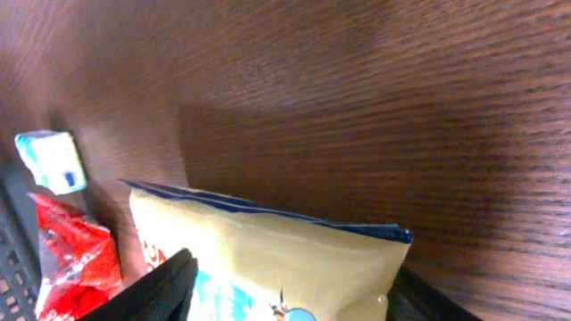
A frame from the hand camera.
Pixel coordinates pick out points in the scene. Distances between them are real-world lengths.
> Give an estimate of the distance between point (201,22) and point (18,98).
About 13.4 in, straight-line.
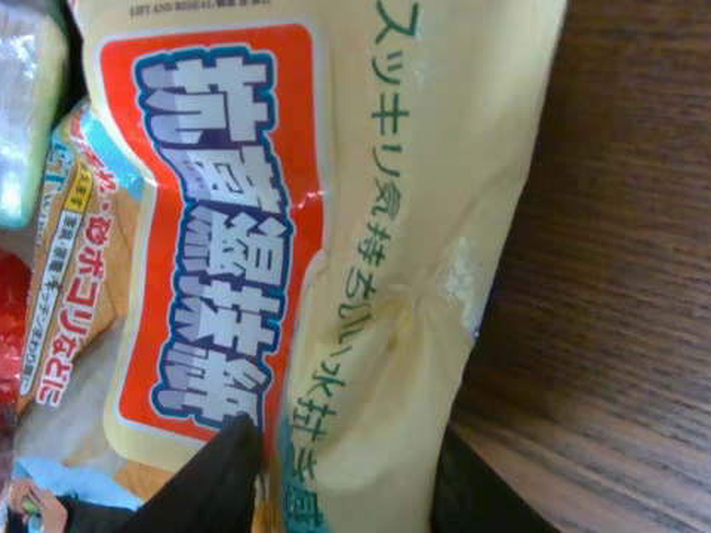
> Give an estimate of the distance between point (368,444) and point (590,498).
About 2.3 in, straight-line.
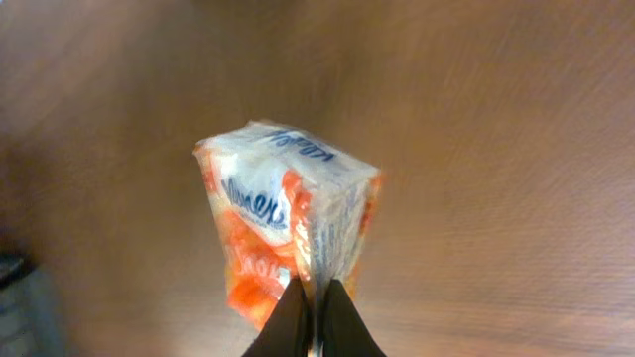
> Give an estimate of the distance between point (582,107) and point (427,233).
About 3.5 in, straight-line.
